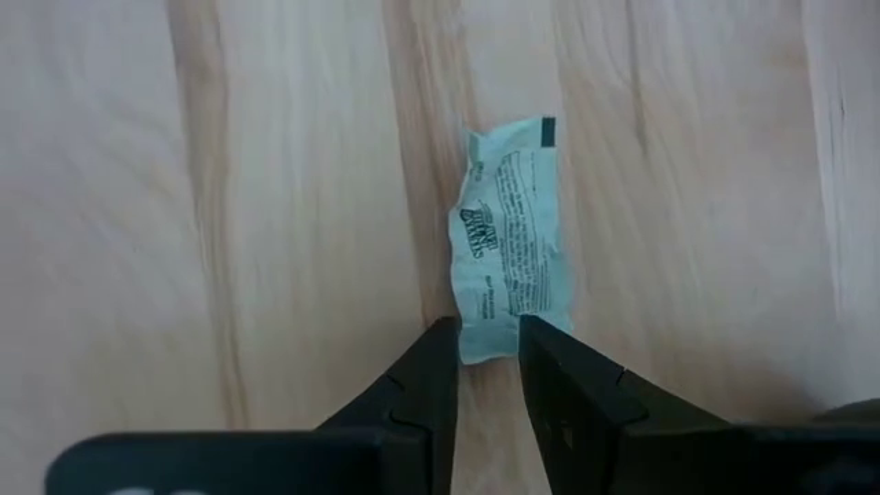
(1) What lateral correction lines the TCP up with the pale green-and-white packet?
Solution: 0.6 centimeters right
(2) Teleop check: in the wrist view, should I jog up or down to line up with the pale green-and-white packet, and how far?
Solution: 1.6 centimeters up
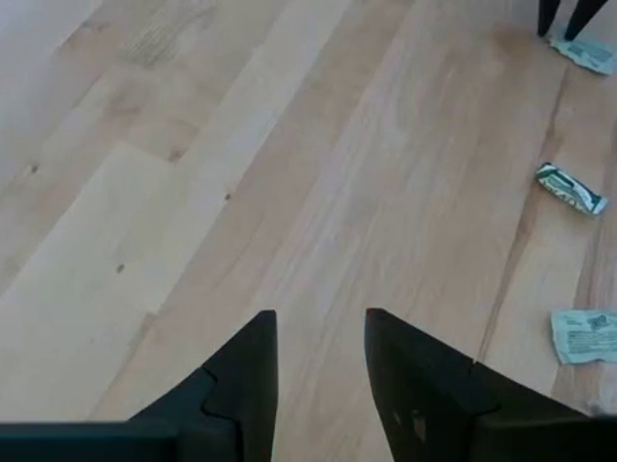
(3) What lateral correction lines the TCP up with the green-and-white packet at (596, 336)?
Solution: 18.9 centimeters right
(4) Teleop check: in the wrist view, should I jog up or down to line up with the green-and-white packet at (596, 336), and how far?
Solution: 8.9 centimeters down
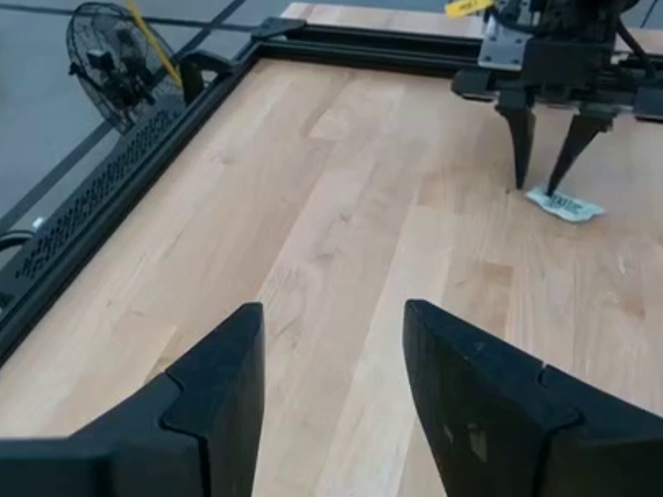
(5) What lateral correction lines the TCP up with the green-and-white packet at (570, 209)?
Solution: 24.2 centimeters right
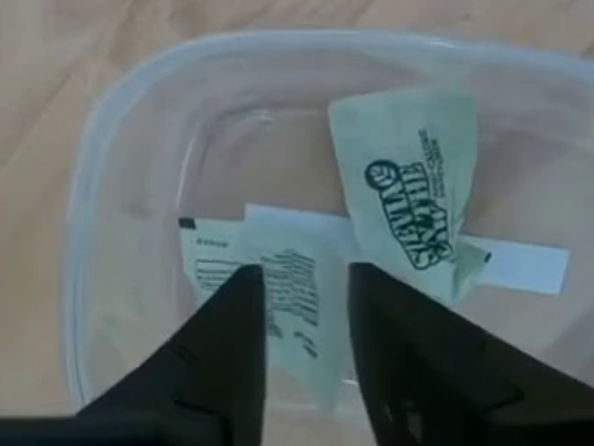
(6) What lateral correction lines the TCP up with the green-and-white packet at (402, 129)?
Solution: 2.5 centimeters right
